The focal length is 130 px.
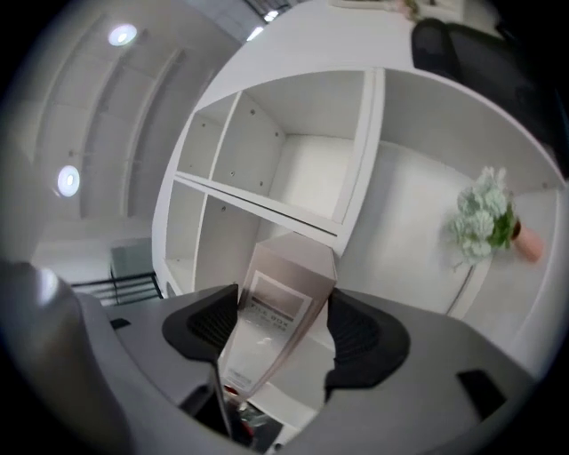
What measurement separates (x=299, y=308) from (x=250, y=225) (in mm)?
439

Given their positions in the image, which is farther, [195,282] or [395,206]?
[195,282]

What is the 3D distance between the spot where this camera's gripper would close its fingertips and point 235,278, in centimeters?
49.5

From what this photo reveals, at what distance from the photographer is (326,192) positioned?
0.405 metres

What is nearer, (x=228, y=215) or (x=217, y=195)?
(x=217, y=195)

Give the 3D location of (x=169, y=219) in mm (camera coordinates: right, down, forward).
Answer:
(-508, -22, 490)

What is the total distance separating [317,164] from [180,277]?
27.41 inches

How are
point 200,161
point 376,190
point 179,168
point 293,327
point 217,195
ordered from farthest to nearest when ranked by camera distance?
point 200,161, point 179,168, point 376,190, point 217,195, point 293,327

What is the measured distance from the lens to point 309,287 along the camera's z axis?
74 millimetres

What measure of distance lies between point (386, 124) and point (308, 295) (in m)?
0.413

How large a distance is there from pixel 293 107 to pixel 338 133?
0.159m

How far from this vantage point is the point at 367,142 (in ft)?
0.453

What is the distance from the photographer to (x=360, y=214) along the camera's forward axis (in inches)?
14.25

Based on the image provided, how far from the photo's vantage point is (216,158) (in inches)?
11.42

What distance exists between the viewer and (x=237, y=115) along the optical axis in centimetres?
27.9

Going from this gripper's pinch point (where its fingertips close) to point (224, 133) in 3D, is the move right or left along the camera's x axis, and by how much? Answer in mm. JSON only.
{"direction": "left", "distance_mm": 139}

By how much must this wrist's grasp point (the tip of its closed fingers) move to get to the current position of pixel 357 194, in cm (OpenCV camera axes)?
(9.6, -9.0, 4.2)

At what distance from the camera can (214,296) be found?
65 millimetres

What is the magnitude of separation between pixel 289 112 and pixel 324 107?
111 mm

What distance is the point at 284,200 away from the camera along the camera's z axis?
475 mm

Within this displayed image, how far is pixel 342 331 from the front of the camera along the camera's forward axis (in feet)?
0.204

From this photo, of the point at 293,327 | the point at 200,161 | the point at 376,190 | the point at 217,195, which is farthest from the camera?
the point at 200,161

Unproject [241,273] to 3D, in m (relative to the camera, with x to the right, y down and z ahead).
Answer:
(-0.184, 0.210, 0.550)

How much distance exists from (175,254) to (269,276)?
2.373 feet

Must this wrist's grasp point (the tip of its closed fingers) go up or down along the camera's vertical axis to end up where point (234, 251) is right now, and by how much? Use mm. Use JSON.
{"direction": "down", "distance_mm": 45}

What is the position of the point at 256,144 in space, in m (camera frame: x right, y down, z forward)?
(-0.083, -0.244, 0.367)

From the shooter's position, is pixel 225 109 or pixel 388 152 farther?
pixel 225 109
